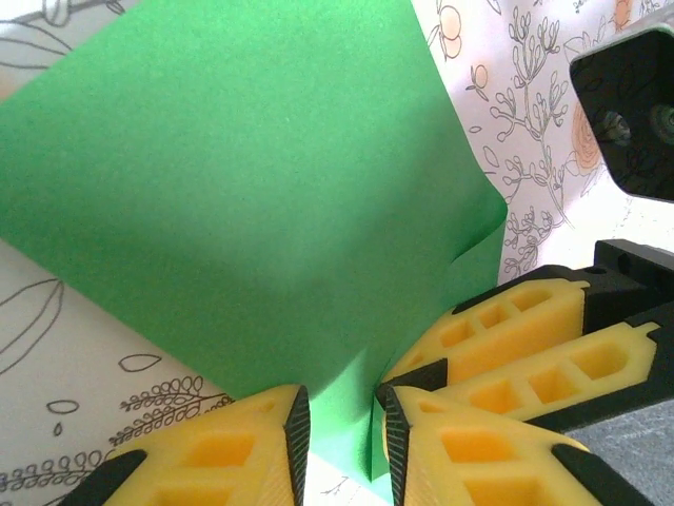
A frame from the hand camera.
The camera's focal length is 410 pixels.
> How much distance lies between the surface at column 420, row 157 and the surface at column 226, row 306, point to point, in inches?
2.6 in
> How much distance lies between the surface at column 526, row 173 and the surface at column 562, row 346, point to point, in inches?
3.1 in
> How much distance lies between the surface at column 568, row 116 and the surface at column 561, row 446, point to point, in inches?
5.9 in
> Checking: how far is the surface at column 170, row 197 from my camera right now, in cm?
7.3 cm
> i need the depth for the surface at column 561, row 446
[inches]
2.4 in
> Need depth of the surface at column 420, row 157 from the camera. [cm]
11.4 cm
